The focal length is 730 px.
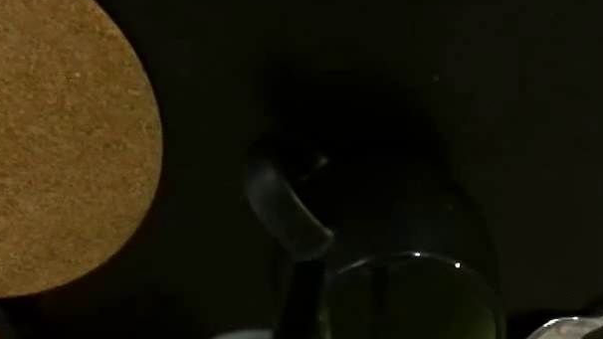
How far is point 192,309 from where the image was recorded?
0.413 meters

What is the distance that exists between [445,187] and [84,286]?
204mm

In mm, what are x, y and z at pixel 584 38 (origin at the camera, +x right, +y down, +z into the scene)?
(136, -63, 343)

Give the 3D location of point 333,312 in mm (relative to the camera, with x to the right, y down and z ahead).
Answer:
(13, 58, 290)

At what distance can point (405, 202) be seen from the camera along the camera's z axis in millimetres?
304

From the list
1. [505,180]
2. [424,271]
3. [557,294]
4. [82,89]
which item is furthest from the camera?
[557,294]

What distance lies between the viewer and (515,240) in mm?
395

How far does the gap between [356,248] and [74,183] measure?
0.513ft

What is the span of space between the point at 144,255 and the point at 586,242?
24.3 centimetres

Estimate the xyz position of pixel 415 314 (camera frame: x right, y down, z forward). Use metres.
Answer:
(0.046, 0.059, 0.290)

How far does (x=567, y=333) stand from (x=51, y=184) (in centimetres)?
29.7

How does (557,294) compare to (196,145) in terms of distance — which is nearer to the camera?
(196,145)

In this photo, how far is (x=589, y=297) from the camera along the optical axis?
41.5cm

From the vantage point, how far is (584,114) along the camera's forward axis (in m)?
0.361

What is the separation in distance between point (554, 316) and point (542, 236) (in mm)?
60

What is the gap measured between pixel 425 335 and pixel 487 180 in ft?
0.377

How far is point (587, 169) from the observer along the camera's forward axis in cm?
37.6

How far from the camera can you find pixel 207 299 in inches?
16.13

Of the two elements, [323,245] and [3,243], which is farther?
[3,243]

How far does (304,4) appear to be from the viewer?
1.098 feet

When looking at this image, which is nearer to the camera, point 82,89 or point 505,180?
point 82,89

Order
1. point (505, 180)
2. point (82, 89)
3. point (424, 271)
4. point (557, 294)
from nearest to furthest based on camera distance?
point (424, 271) → point (82, 89) → point (505, 180) → point (557, 294)

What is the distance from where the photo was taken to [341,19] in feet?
1.107
